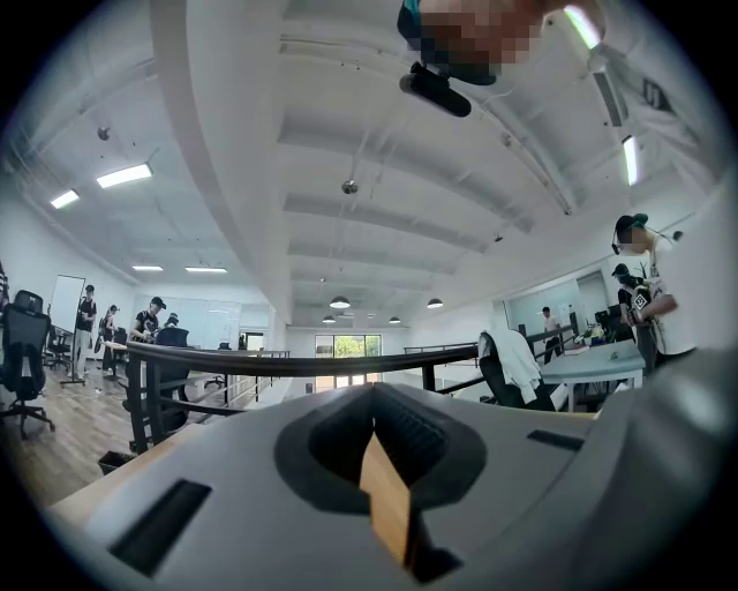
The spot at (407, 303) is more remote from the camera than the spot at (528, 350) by 17.2 ft.
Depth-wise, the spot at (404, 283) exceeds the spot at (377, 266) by 2.6 ft.
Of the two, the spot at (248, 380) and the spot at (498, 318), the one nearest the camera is the spot at (248, 380).
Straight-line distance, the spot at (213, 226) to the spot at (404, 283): 16.9 ft.
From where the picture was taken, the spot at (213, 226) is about 8.5 ft away.
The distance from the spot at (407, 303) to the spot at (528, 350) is 17.3 ft.
